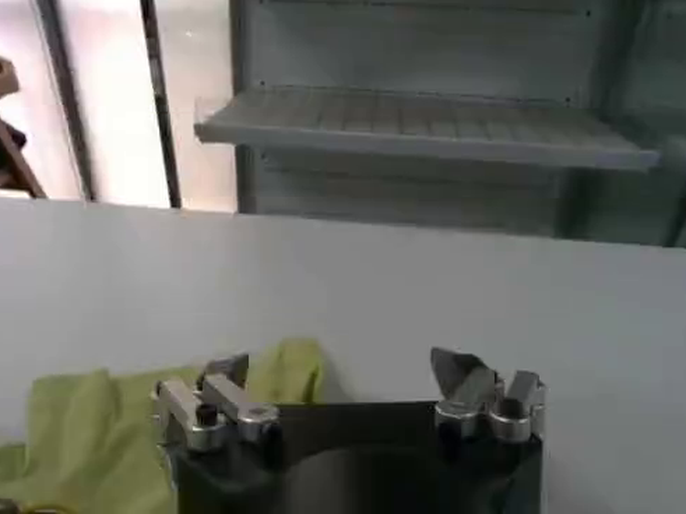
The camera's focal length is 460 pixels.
In this picture, how far from the camera is the spot at pixel 132,335 in millimeters? A rough figure will do. Leave out the unit. -> 269
In this picture, how far from the camera is the spot at pixel 3,46 in millimeters? A rough figure will do. Leave out the unit. -> 1543
In this picture, how far from the camera is the spot at pixel 373,228 in millimeters? A rough figure will do. Leave out the unit. -> 408
In this picture, how far from the camera is the spot at pixel 309,41 in millimeters? A rough figure will do. Leave out the unit. -> 1188
In this picture, how far from the camera is the spot at pixel 136,409 in millimeters? A rough figure will do. Leave out the unit. -> 220
In this picture, how far from the camera is the spot at pixel 362,48 in millimeters? A rough figure will do. Leave out the unit. -> 1184
how far away is the spot at pixel 319,70 from the camera in this shot
Measure in millimeters. A rough figure will do. Leave out the unit. -> 1220
